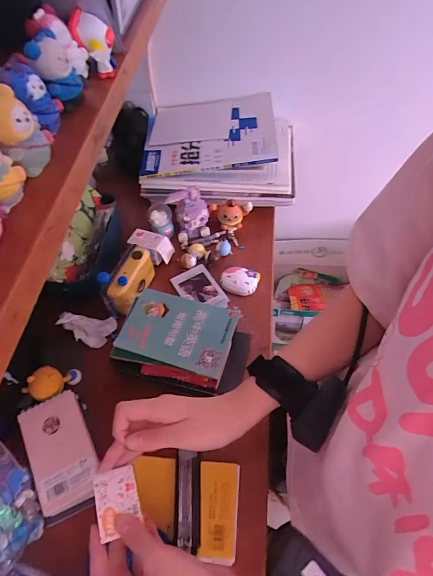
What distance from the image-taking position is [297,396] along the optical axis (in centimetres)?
34.7

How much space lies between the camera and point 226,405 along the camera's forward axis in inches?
13.33

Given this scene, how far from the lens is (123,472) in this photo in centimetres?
34.1

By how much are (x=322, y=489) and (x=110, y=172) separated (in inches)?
28.43

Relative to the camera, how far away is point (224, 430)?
0.329 metres

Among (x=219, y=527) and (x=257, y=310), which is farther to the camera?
(x=257, y=310)

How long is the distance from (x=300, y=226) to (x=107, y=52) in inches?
31.73

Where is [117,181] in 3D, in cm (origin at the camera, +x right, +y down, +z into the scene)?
(-22.5, -24.3, 81.9)

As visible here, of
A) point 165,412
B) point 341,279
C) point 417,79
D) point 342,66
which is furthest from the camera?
point 341,279

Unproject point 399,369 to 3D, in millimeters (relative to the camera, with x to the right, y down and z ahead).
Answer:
(117, 53, 230)

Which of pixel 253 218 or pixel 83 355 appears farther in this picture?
pixel 253 218

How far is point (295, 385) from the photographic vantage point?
13.77 inches

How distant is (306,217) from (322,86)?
0.410 metres

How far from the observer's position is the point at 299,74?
0.609 m

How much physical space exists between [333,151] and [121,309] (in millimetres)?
622

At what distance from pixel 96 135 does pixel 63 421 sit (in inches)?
14.58

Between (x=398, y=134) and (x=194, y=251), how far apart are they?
2.035 ft

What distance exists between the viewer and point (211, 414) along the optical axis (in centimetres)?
33.2

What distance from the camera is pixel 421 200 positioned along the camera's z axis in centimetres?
25.6

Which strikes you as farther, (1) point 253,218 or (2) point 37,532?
(1) point 253,218

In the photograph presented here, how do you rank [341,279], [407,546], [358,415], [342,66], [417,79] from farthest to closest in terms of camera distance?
[341,279]
[417,79]
[342,66]
[358,415]
[407,546]

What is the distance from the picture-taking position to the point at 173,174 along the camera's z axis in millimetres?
673

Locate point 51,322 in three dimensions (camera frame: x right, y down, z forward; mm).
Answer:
(-263, 55, 571)
